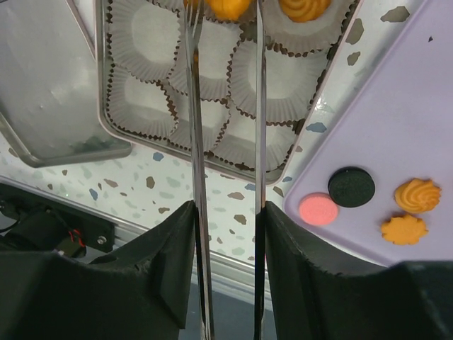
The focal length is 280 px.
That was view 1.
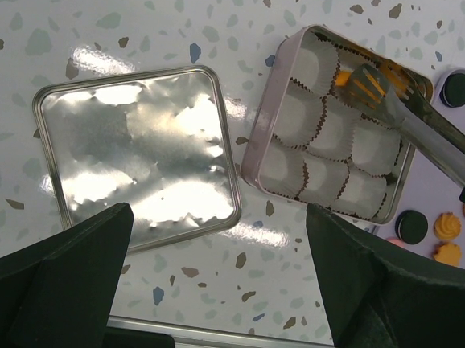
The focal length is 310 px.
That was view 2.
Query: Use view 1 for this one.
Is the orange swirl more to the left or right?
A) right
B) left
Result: A
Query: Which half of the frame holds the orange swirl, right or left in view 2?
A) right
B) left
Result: A
